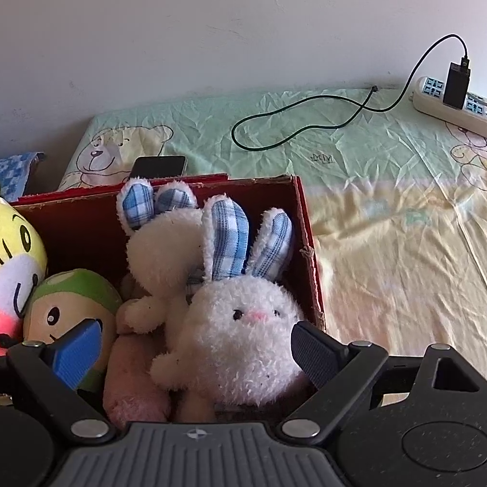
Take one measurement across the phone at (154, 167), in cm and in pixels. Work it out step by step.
Real span ≈ 7.4 cm
Edges: (132, 168), (185, 166)
Span in the image = √((185 − 132)² + (168 − 166)²) = 53 px
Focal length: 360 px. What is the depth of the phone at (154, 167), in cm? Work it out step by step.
Depth = focal length × real span ÷ span in the image = 360 × 7.4 ÷ 53 = 50.3 cm
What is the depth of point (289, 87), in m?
0.585
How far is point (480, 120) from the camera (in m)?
0.427
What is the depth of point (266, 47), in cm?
53.2
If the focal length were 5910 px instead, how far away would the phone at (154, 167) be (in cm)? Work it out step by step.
Depth = focal length × real span ÷ span in the image = 5910 × 7.4 ÷ 53 = 825.2 cm
